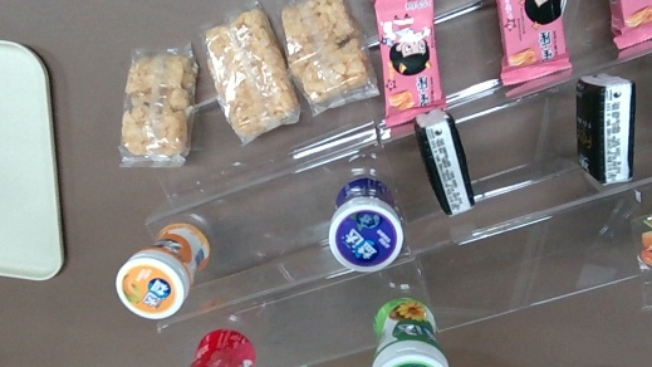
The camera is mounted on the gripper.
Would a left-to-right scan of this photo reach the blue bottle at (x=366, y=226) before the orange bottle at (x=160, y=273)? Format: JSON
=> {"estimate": "no"}
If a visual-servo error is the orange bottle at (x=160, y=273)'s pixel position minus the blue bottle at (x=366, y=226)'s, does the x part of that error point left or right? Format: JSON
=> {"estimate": "left"}
